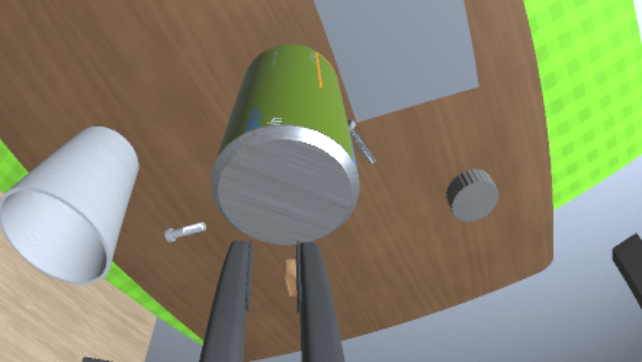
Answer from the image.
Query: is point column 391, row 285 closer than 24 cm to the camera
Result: No
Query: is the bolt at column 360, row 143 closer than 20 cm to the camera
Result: No
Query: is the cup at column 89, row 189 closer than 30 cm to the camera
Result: Yes
